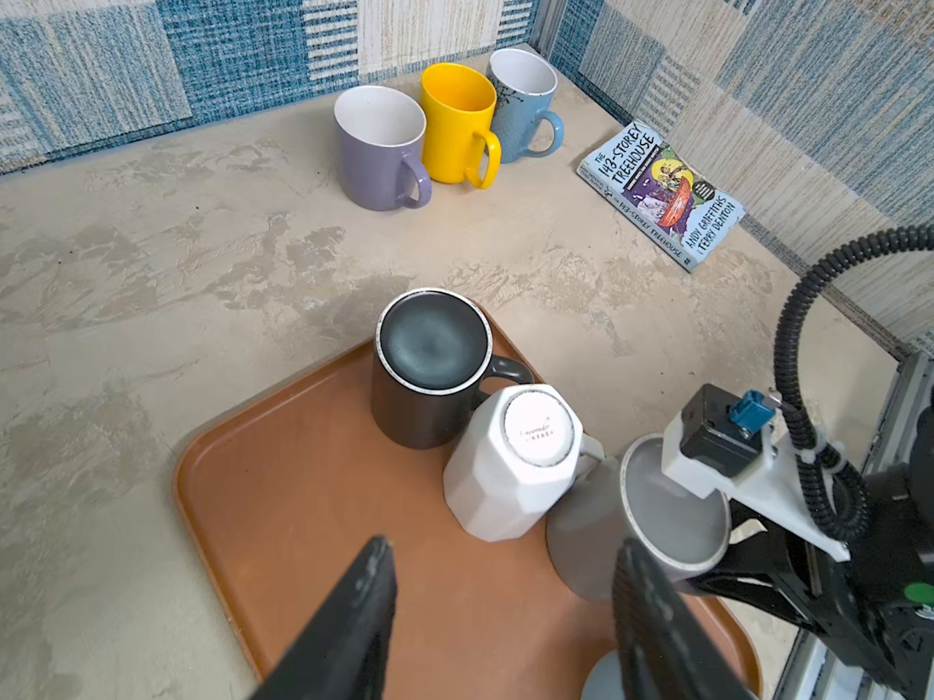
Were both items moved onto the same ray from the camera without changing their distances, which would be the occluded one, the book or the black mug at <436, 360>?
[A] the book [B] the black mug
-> [A] the book
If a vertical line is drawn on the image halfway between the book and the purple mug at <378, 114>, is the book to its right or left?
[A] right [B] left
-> [A] right
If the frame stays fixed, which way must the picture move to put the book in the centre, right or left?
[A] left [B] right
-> [A] left
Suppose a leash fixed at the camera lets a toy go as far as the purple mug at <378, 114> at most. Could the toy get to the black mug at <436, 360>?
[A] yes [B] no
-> [A] yes
